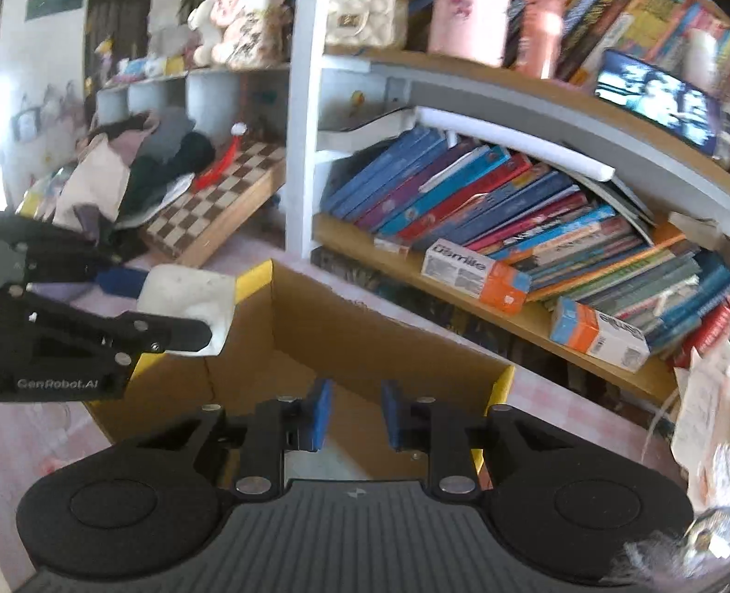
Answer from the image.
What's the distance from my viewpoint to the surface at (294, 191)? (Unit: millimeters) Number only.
489

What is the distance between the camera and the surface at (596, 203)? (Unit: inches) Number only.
13.5

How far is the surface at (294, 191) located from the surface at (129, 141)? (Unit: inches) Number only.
14.3

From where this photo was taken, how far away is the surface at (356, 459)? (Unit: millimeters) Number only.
283

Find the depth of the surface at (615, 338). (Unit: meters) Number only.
0.349

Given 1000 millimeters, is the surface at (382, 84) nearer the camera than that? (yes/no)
yes

